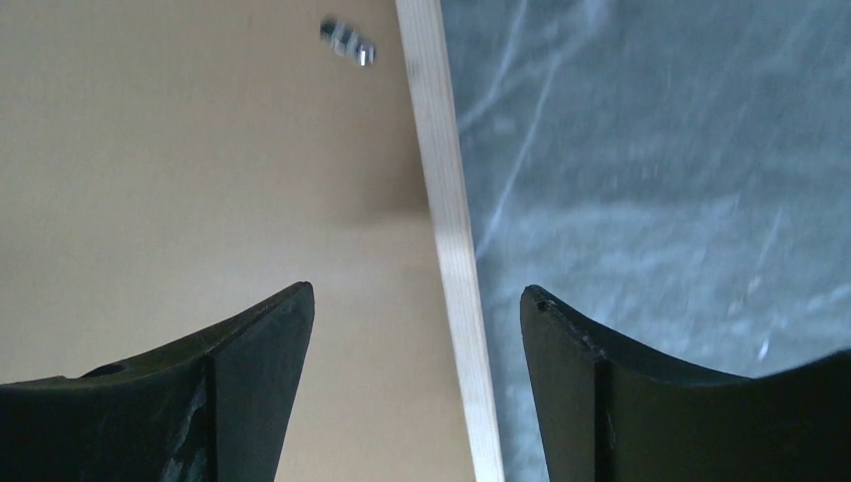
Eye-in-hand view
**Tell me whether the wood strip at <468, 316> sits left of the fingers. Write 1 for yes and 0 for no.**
0

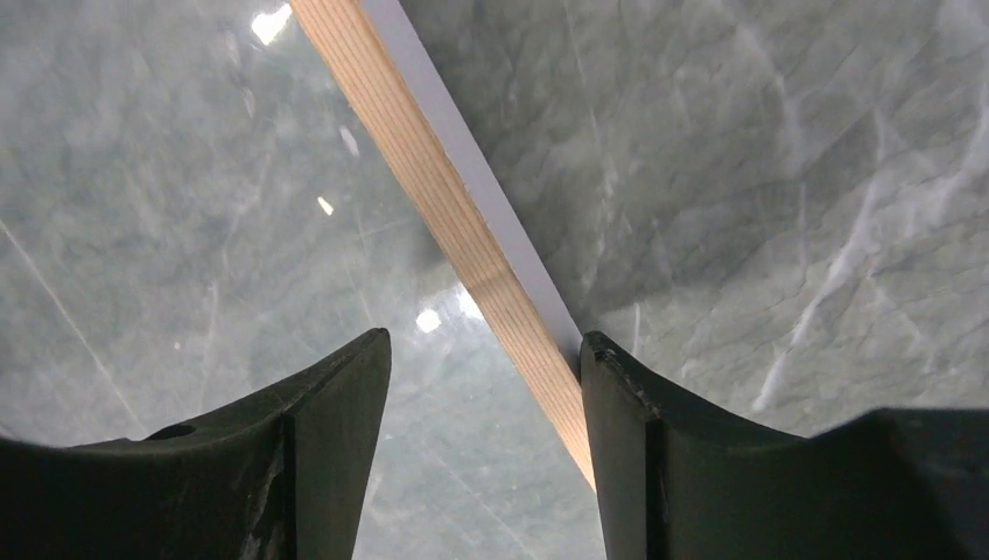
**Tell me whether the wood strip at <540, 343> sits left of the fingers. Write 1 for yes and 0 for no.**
0

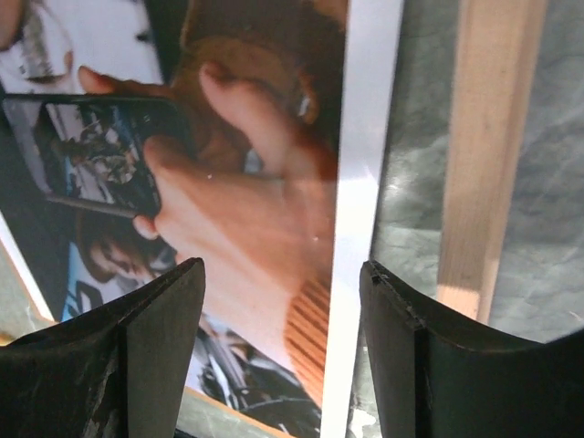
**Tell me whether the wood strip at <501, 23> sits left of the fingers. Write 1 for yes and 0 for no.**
0

